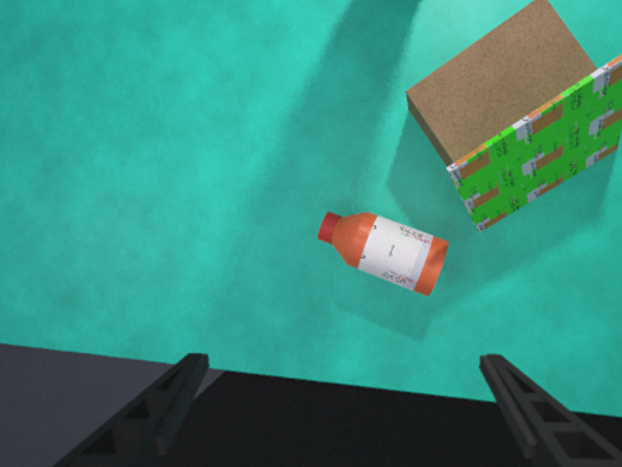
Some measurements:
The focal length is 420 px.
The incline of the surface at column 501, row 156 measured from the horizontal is 61 degrees.
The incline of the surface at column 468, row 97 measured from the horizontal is 0 degrees.
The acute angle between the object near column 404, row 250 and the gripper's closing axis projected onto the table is 20 degrees.
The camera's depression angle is 74 degrees.
